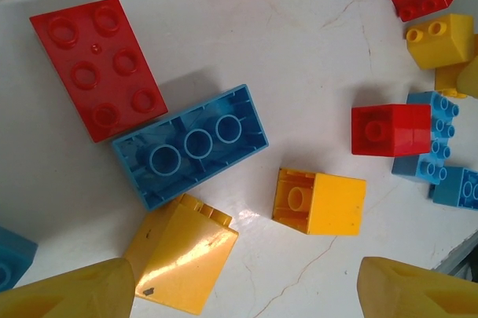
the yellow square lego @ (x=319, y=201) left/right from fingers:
38 millimeters to the right
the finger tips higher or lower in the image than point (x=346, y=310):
higher
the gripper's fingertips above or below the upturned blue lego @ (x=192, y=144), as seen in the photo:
below
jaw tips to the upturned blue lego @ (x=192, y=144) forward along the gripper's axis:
56 millimeters
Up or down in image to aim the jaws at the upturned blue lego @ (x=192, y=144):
up
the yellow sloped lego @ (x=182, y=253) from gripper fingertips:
38 millimeters
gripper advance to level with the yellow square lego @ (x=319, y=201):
63 millimeters
